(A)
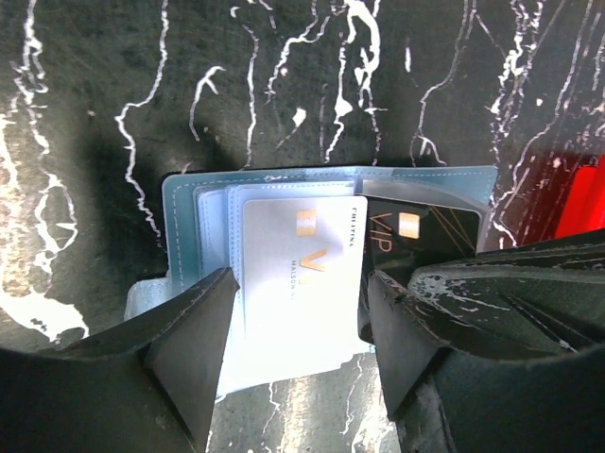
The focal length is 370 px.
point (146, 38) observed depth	12.0 cm
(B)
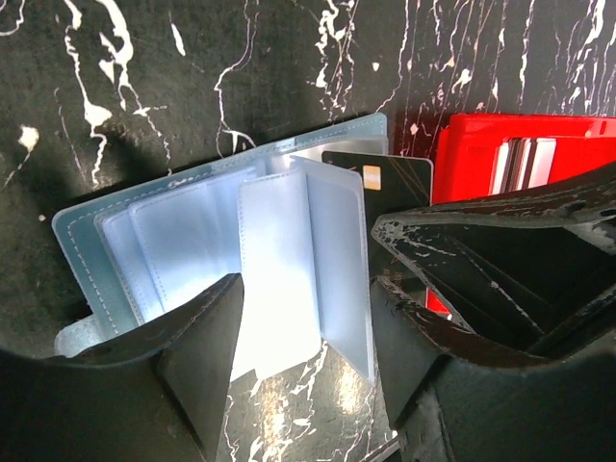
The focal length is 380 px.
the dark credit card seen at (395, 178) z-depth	16.2 cm
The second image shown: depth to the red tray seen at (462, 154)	20.5 cm
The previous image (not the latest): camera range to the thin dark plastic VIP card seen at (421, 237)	15.4 cm
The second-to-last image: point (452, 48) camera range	17.5 cm
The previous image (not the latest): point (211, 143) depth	13.9 cm
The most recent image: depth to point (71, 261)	13.0 cm
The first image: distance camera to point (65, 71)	11.3 cm
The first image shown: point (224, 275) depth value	13.5 cm
